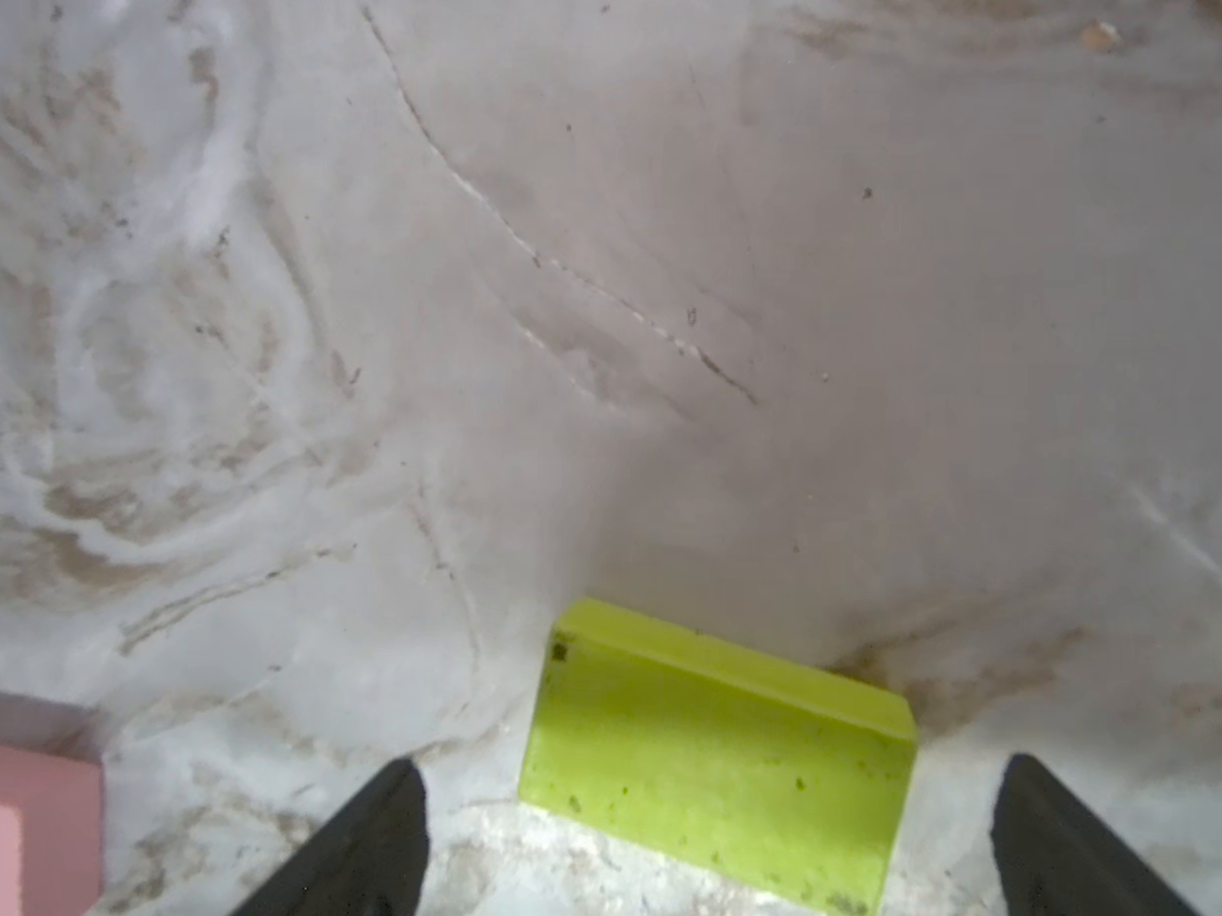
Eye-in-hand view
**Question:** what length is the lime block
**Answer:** It's about 6.0 cm long.

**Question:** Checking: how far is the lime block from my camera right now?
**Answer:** Maybe 10.6 cm.

